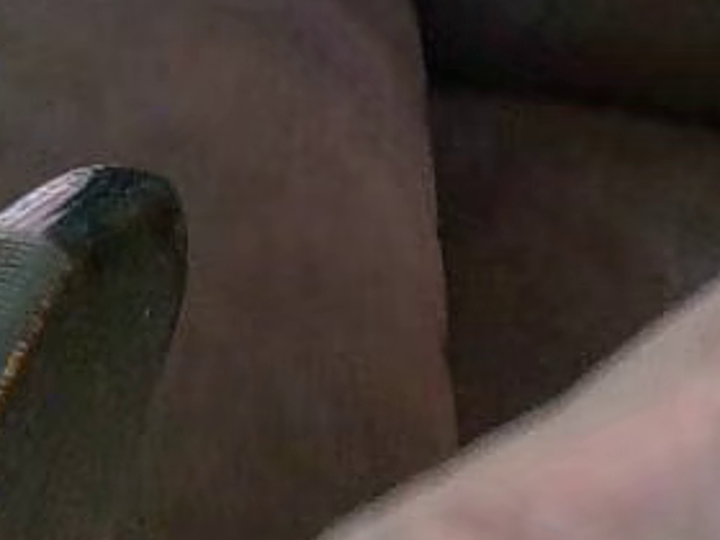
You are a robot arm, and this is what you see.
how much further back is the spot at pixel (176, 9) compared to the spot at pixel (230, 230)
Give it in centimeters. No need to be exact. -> 7cm
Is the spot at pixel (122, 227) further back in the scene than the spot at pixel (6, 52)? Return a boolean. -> false
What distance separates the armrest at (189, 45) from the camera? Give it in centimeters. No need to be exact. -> 42cm
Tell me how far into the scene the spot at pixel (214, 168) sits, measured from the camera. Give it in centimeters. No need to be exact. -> 38cm
